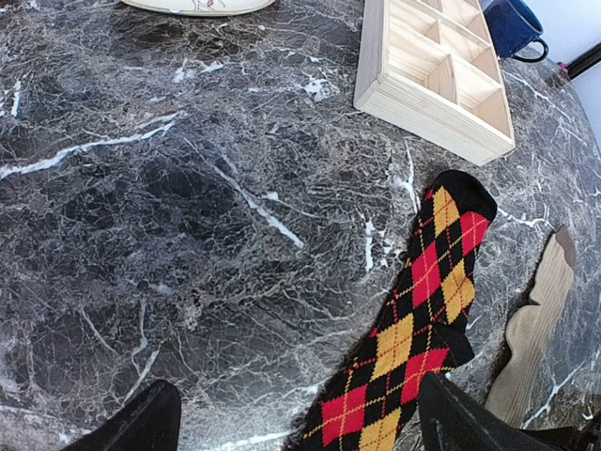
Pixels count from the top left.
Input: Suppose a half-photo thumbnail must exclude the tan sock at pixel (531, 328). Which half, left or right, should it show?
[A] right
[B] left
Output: B
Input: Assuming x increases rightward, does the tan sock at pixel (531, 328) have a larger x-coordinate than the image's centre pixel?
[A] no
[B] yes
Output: B
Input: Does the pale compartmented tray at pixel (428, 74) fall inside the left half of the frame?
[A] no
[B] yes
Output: A
